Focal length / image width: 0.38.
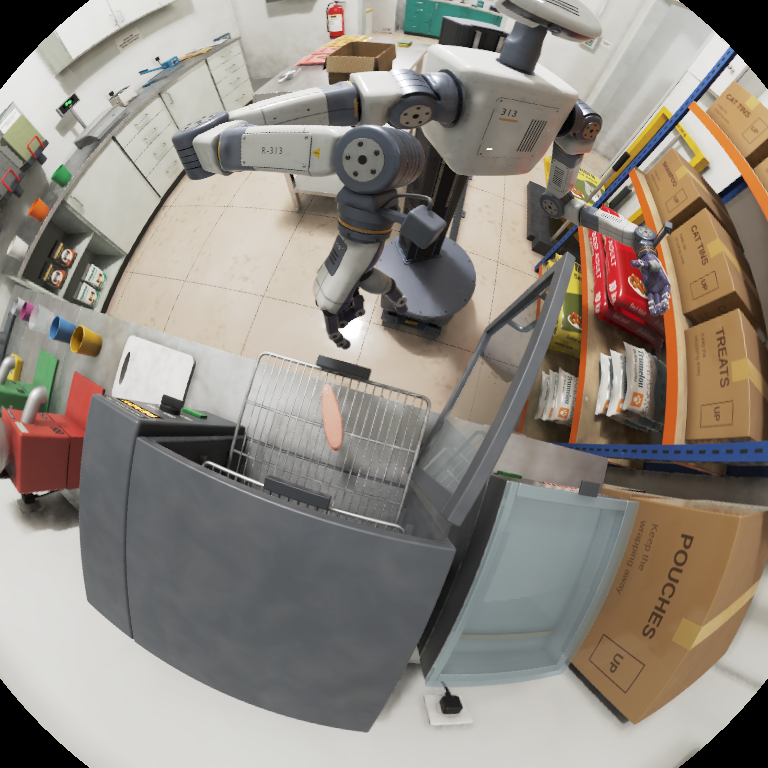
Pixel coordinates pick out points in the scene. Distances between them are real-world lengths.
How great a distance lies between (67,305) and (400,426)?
1.117 m

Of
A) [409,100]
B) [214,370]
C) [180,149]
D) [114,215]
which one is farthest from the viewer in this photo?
[114,215]

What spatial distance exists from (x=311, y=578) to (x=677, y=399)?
827 mm

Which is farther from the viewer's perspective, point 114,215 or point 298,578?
point 114,215

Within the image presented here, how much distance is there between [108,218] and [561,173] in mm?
2386

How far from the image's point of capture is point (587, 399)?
2.879 feet

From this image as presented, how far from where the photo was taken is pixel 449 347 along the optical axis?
1426mm

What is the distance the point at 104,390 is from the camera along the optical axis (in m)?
0.487

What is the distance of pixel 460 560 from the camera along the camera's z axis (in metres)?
0.382

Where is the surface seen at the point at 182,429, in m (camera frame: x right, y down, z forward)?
(-0.247, 0.056, 0.296)

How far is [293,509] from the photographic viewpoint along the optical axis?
0.213 meters

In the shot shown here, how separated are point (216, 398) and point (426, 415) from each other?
400 mm

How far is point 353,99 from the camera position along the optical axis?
0.959 feet

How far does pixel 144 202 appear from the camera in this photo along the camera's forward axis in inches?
51.08

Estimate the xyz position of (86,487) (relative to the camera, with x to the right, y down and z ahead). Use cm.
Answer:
(-34.9, 12.1, 19.7)

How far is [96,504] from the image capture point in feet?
0.642

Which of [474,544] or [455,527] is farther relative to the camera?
[455,527]

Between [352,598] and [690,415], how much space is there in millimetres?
823

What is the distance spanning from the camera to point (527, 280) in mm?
1515

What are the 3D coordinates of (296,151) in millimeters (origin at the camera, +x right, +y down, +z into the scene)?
(-88, -234, 219)

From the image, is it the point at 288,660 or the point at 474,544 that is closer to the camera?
the point at 288,660

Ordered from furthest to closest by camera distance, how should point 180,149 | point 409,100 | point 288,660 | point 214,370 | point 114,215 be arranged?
point 114,215 > point 214,370 > point 409,100 > point 180,149 > point 288,660

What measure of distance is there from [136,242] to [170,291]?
0.711 metres
